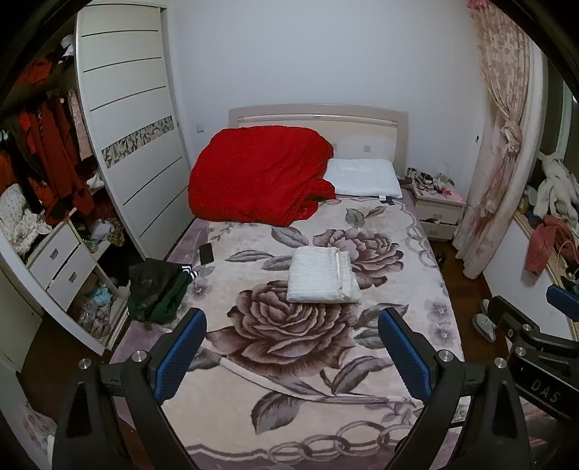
Q1. How broad is the folded white garment @ (323, 275) in cm? Round it. Spell it out.
A1. twenty-six centimetres

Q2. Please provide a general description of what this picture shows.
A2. The picture shows a wide-angle view of a bedroom with a large patterned bed, an open wardrobe, curtains, and black gripper jaws with blue parts at the edges.

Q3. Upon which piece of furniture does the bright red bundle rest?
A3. On the bed

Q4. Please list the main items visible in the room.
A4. Bed, red bundle, pillow, folded white cloth, wardrobe, clothes, nightstand, curtain

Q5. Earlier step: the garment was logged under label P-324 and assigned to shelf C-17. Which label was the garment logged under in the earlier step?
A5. P-324

